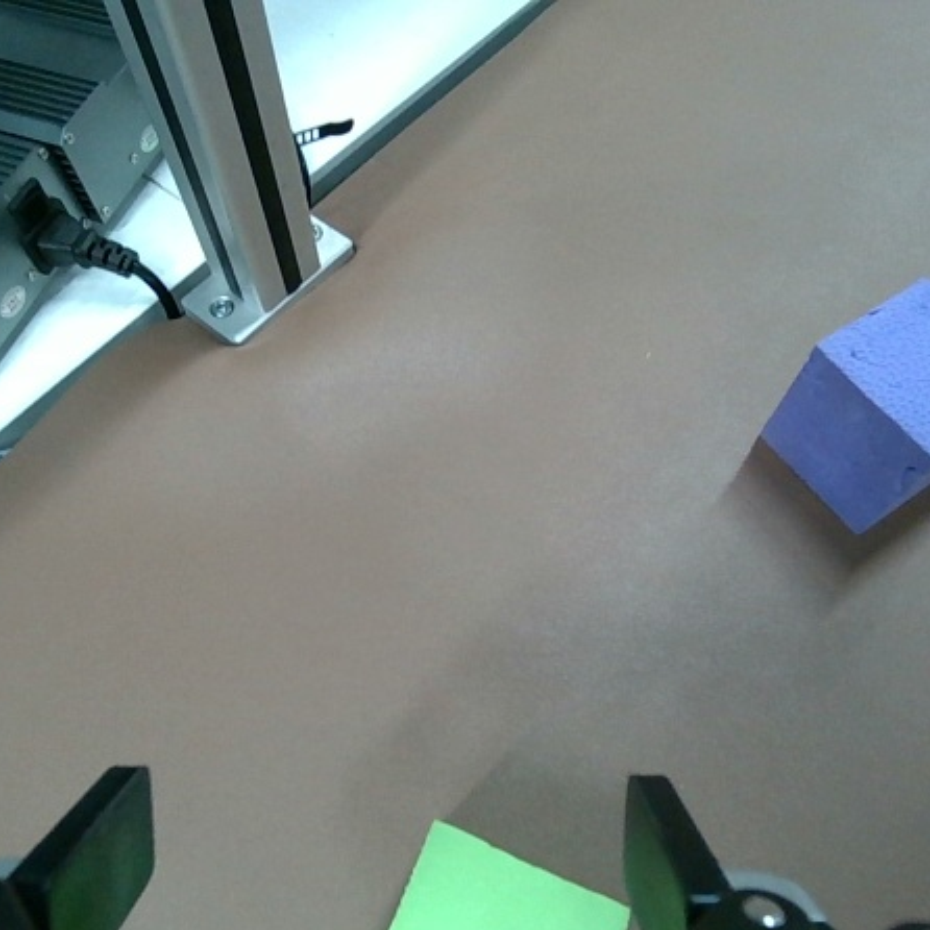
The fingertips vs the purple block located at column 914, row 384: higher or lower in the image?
In the image, the fingertips appear lower than the purple block located at column 914, row 384.

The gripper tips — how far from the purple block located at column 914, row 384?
0.245 m, roughly.

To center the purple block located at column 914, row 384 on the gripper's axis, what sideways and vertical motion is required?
It's 0.181 m to the right and 0.096 m up.

